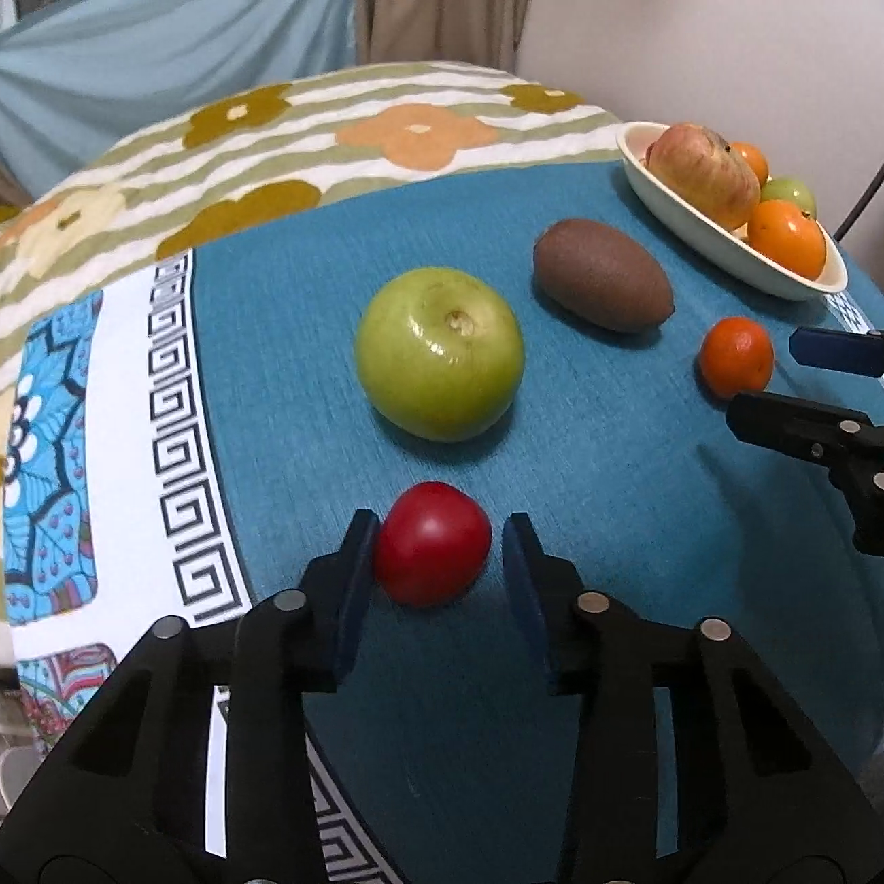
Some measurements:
Sorting detections by x ascending, would the brown kiwi come after or before an object sitting exactly at the image centre?
after

Scanning the photo from top to bottom, which of the green apple or the small red fruit at 431,542 would you reach first?
the green apple

In which direction, leftward or rightward from the camera, would a sideways sweep of the brown kiwi bring it into contact with the green apple?
leftward

With one ping from a sonar on the camera, would it pick up the echo off the brown kiwi after the one off the small red fruit at 431,542?
yes

With y growing downward, would a filter keeping objects whose y is greater than the y of the green apple keep the small red fruit at 431,542?
yes

To make 'the small red fruit at 431,542 is ___ the camera than the brown kiwi' true, which would you put in the blank, closer to or farther from?
closer to

